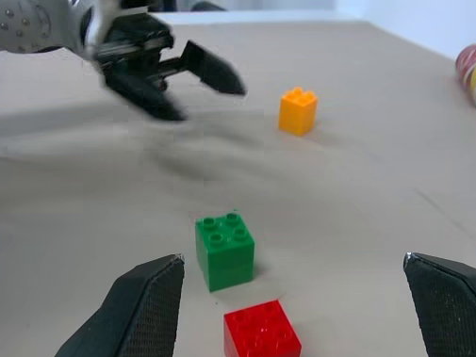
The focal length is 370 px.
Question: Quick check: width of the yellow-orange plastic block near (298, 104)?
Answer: Best guess: 4.2 cm.

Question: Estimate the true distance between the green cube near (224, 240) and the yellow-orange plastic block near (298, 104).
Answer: Estimated: 23.2 cm.

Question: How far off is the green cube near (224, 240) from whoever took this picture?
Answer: Looks like 24.1 cm.

